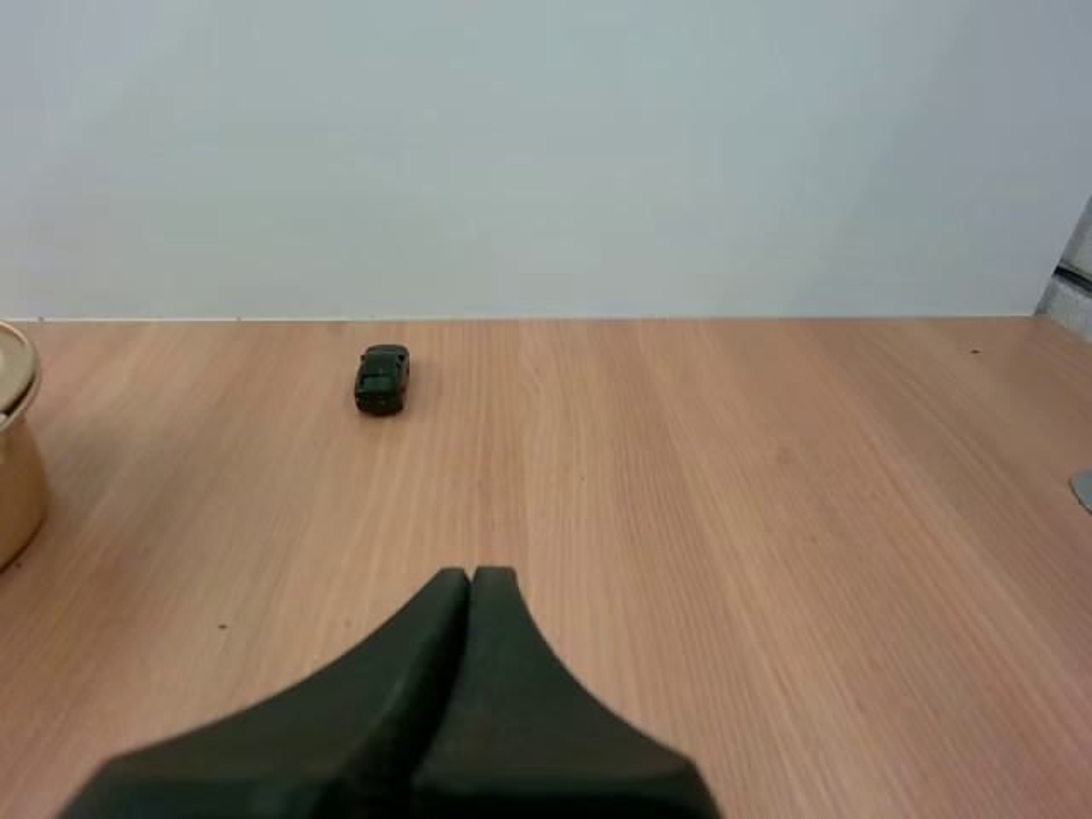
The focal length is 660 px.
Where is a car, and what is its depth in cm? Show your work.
Position in the image: (379, 377)
Edges: (355, 376), (406, 381)
Span in the image = √((406 - 355)² + (381 - 376)²) = 51 px
Physical span ≈ 2.9 cm
Distance = focal length × physical span / span in the image = 660 × 2.9 / 51 = 37.5 cm
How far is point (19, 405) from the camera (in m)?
0.265
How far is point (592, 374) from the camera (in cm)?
42.9
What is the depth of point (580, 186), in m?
0.435
